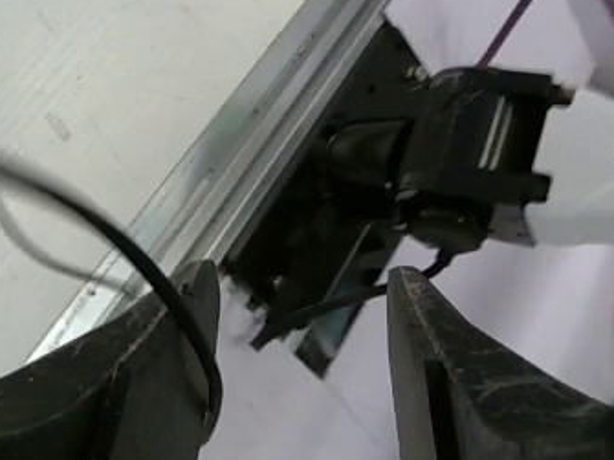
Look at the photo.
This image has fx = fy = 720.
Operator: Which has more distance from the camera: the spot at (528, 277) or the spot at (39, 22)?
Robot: The spot at (528, 277) is the farther one.
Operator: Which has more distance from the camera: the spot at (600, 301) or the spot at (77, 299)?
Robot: The spot at (600, 301) is the farther one.
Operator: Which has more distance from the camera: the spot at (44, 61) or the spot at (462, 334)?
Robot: The spot at (44, 61) is the farther one.
